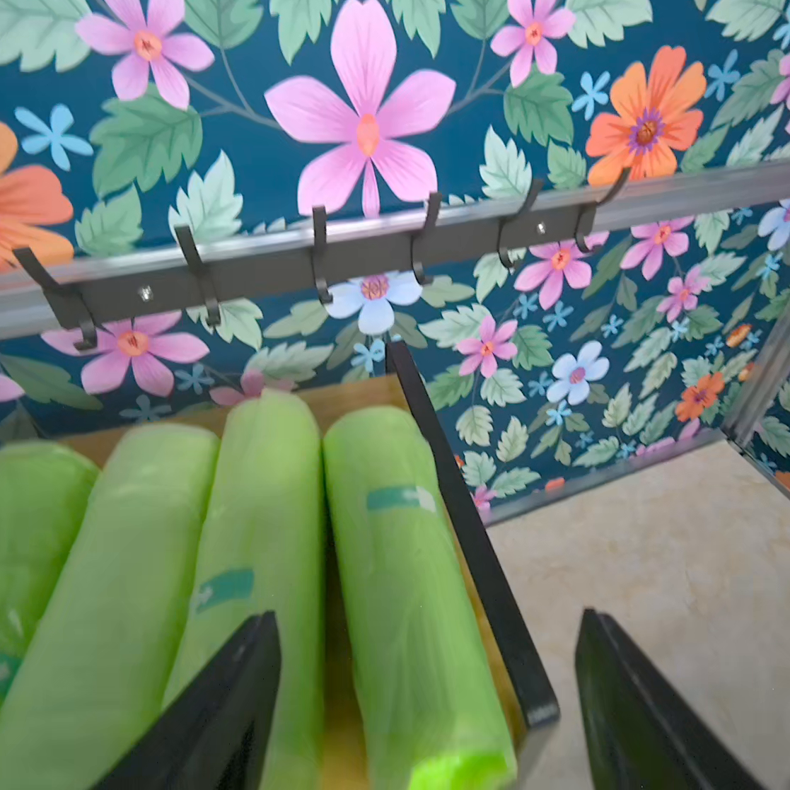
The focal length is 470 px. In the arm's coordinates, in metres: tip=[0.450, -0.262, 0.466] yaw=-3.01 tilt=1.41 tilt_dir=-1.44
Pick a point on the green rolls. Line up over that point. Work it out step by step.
Green rolls: at (148, 565)
Spot straight below the gripper: (430, 744)
Gap right in the picture ≈ -0.099 m
Gap up in the picture ≈ 0.048 m
Picture right, in the arm's axes = (cos(yaw), sin(yaw)) = (cos(-3.01), sin(-3.01)) = (-0.991, -0.131)
Picture up, in the arm's axes = (-sin(yaw), cos(yaw)) = (0.131, -0.991)
Move = gap right * picture right + gap up * picture up = -0.099 * (-0.991, -0.131) + 0.048 * (0.131, -0.991) = (0.104, -0.035) m
New position = tip + move = (0.450, -0.262) + (0.104, -0.035) = (0.554, -0.297) m
Length of the move = sqrt(0.104^2 + (-0.035)^2) = 0.110 m
Lined up before moving (within 0.02 m)? 0.110 >= 0.02, so no
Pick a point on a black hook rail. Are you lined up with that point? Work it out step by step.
Black hook rail: at (293, 264)
Spot straight below the gripper: (430, 744)
Gap right in the picture ≈ -0.098 m
Gap up in the picture ≈ 0.260 m
Picture right, in the arm's axes = (cos(yaw), sin(yaw)) = (cos(-3.01), sin(-3.01)) = (-0.991, -0.131)
Picture up, in the arm's axes = (-sin(yaw), cos(yaw)) = (0.131, -0.991)
Move = gap right * picture right + gap up * picture up = -0.098 * (-0.991, -0.131) + 0.260 * (0.131, -0.991) = (0.131, -0.245) m
New position = tip + move = (0.450, -0.262) + (0.131, -0.245) = (0.581, -0.507) m
Length of the move = sqrt(0.131^2 + (-0.245)^2) = 0.278 m
Lined up (within 0.02 m)? 0.278 >= 0.02, so no
